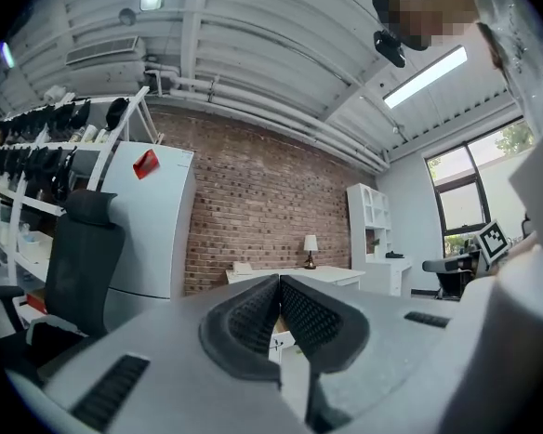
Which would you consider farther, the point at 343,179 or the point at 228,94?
the point at 343,179

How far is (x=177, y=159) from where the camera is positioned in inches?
27.24

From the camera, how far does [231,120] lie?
152.7cm

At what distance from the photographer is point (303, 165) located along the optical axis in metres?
1.845

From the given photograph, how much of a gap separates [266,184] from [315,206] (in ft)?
2.380

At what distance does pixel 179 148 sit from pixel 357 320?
1.739 metres

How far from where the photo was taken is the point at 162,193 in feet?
2.101

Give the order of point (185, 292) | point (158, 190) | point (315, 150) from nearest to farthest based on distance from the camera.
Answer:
point (158, 190)
point (185, 292)
point (315, 150)

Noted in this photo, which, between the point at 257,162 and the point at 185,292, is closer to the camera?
the point at 185,292

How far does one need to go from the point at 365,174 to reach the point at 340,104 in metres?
1.671

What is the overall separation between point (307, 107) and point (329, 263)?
2222 mm

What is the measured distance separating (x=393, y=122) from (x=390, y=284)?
96.04 inches

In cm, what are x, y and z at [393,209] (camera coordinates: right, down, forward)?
(236.7, -11.6, 220.0)

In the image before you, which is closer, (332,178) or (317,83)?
(317,83)

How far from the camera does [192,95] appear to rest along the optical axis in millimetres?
1106

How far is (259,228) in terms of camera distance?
146.9 centimetres

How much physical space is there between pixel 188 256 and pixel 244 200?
768 mm

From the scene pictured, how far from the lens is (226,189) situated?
4.557ft

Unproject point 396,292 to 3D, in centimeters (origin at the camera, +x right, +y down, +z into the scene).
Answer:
(158.5, 99.7, 132.3)

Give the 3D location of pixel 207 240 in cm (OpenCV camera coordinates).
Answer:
(-59.2, 22.0, 124.8)

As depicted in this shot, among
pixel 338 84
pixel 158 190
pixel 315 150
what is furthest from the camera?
pixel 315 150

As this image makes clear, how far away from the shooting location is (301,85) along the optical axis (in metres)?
1.311

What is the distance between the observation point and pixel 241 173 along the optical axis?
4.843 ft
